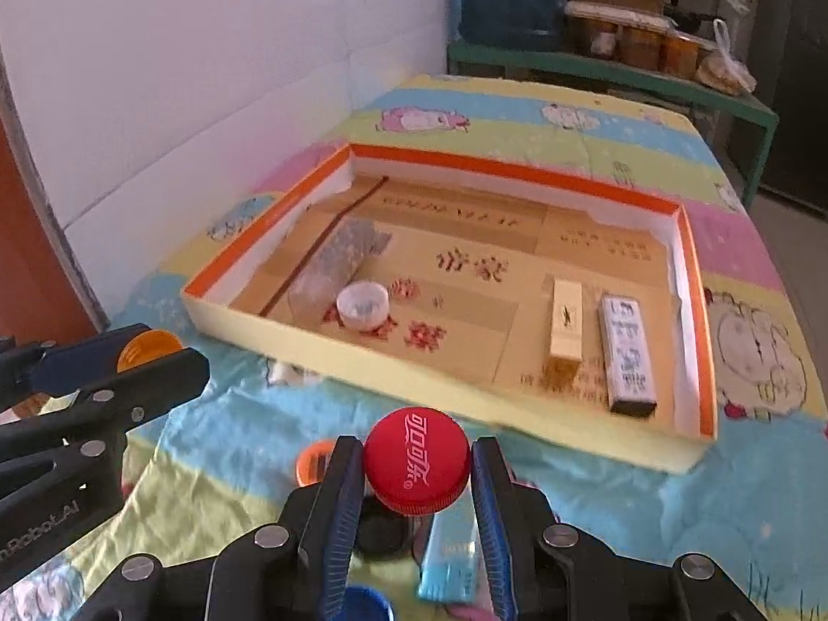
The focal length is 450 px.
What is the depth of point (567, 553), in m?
0.072
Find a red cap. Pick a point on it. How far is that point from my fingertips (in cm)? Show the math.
Where the fingertips would meet: at (424, 456), depth: about 12.9 cm
Red cap: at (414, 454), depth: about 11.7 cm
Forward = object depth - fingertip depth = 11.7 - 12.9 = -1.2 cm
Right of the fingertips: about -0.3 cm
Down from the fingertips: about -0.4 cm
Straight-line distance = sqrt(forward^2 + right^2 + down^2) = sqrt((-1.2)^2 + (-0.3)^2 + (-0.4)^2) = 1.3 cm
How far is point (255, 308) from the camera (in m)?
0.280
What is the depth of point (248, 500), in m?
0.190
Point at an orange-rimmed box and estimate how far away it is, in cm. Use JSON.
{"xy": [675, 444], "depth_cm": 17.8}
